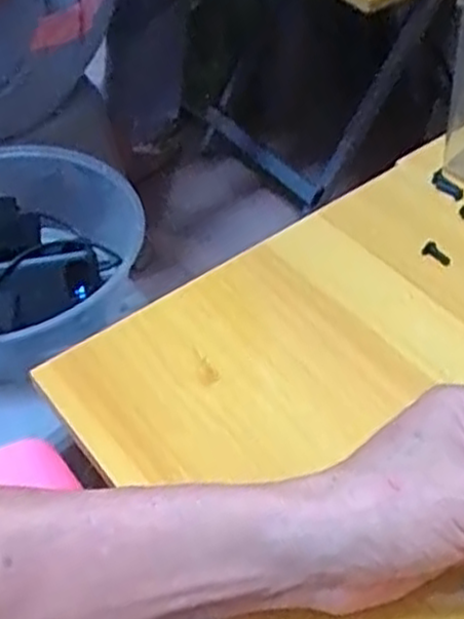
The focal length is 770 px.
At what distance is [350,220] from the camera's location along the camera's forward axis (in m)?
0.494

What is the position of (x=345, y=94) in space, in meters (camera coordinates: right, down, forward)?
(0.175, -0.332, 1.192)

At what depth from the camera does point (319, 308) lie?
0.445m

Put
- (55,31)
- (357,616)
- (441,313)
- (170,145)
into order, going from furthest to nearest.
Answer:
(170,145) → (55,31) → (441,313) → (357,616)

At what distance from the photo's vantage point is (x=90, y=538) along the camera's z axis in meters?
0.302

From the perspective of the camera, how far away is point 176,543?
30.2 cm

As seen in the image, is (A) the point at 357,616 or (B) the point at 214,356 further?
(B) the point at 214,356

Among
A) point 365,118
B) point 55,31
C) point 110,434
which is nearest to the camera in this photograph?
point 110,434

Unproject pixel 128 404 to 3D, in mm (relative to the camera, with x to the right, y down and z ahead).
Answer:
(-55, 51, 413)

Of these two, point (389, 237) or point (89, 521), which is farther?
point (389, 237)

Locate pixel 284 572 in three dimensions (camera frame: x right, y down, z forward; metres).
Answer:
(0.020, 0.102, 0.302)

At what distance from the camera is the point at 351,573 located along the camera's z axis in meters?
0.300

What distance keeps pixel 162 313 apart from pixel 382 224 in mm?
158

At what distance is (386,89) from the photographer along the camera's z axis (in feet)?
3.759

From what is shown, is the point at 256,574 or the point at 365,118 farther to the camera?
the point at 365,118

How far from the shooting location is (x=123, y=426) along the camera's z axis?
0.412 meters

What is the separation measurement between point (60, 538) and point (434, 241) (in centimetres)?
30.6

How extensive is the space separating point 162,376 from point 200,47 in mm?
1002

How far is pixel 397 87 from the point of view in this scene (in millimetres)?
1142

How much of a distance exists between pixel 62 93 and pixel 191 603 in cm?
81.3

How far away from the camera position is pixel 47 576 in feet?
0.983

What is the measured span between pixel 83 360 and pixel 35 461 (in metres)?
0.059

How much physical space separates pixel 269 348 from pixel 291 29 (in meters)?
0.926
